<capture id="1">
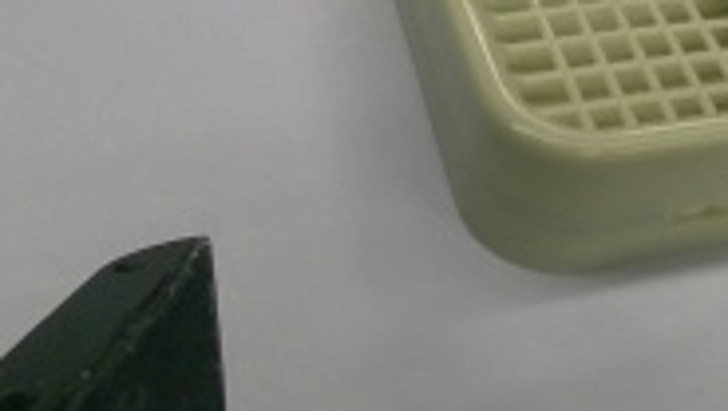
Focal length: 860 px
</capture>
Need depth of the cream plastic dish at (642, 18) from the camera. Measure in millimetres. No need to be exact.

187 millimetres from the camera.

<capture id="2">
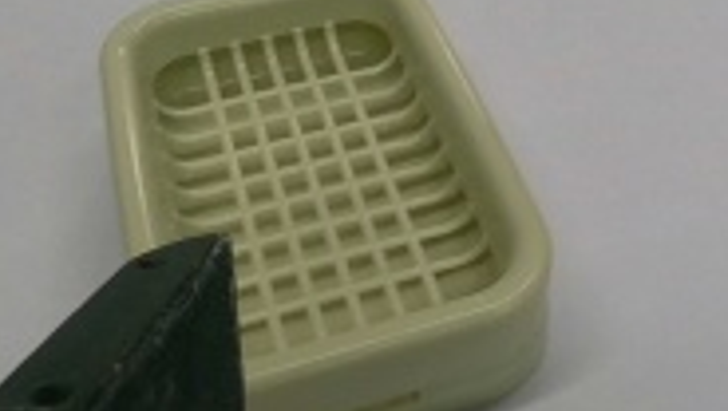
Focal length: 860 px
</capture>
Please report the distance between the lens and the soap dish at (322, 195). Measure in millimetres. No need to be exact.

Somewhere near 205 millimetres.

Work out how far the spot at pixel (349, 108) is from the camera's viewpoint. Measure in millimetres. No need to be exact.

About 227 millimetres from the camera.

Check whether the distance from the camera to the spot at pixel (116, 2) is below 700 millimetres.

yes

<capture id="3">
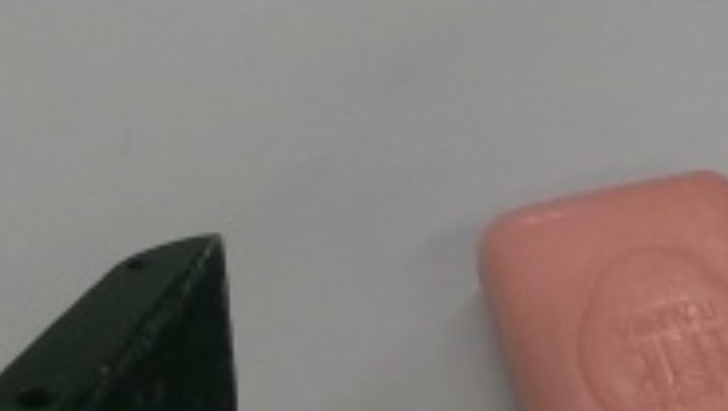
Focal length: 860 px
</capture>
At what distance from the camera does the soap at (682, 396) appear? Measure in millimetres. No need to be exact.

Looks like 136 millimetres.

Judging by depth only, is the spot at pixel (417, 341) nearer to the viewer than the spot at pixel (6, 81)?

yes

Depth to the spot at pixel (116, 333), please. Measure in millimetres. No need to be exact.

Roughly 79 millimetres.

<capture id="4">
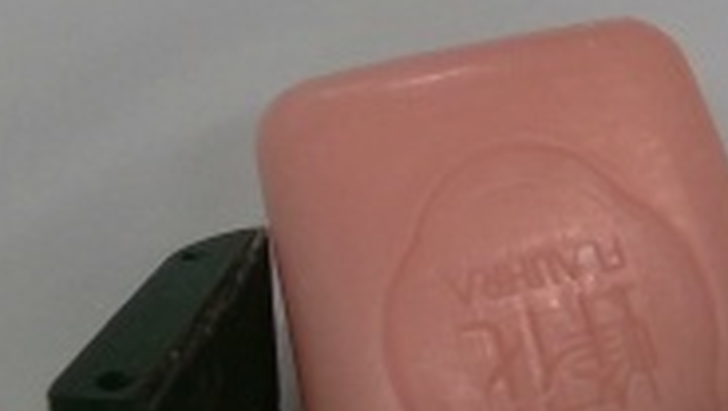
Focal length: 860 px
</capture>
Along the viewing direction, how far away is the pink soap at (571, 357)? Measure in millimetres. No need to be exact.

Estimated at 83 millimetres.

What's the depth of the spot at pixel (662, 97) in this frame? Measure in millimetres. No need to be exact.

About 94 millimetres.

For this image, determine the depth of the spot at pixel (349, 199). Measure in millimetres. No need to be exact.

Close to 93 millimetres.

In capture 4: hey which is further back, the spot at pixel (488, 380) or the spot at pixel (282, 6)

I think the spot at pixel (282, 6).

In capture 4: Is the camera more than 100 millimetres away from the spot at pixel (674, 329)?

no

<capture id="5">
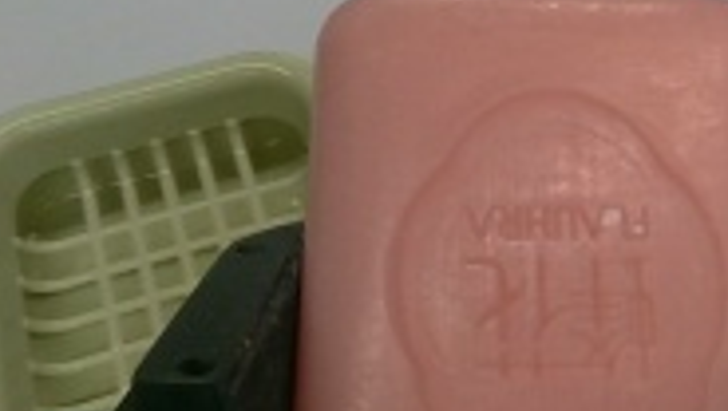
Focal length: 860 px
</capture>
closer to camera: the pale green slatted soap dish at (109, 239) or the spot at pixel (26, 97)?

That's the pale green slatted soap dish at (109, 239).

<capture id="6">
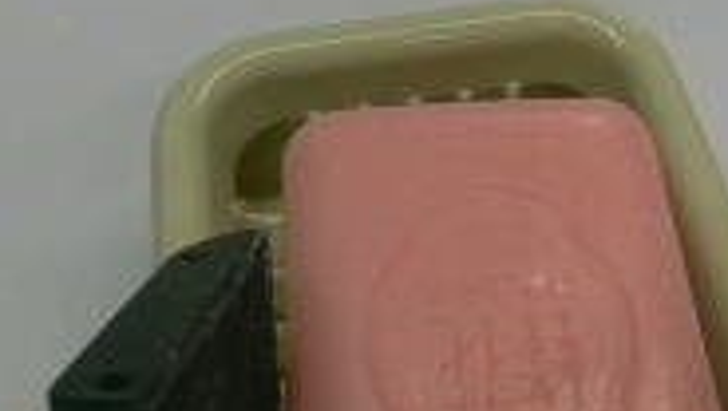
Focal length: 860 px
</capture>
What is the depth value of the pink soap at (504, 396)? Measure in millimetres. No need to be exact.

It's about 94 millimetres away.

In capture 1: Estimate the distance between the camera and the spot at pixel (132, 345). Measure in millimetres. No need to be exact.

I'd estimate 79 millimetres.

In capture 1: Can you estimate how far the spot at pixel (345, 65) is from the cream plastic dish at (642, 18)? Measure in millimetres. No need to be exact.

My estimate is 68 millimetres.

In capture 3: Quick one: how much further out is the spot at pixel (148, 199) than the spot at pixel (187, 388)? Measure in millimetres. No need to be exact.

Roughly 116 millimetres.

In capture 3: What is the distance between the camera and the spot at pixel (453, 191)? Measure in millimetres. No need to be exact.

Its depth is about 195 millimetres.

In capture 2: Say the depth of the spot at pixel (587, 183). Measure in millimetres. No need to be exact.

I'd say 226 millimetres.

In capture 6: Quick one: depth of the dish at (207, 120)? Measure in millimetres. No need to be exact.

Estimated at 134 millimetres.

